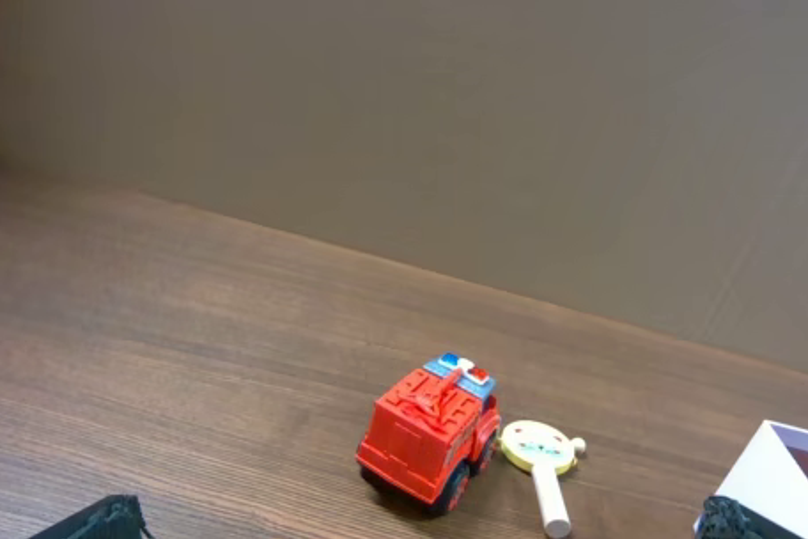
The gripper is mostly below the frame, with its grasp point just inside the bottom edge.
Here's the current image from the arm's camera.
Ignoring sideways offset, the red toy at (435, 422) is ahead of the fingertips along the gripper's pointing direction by 7 inches.
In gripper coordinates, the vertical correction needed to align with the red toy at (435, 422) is 4 inches down.
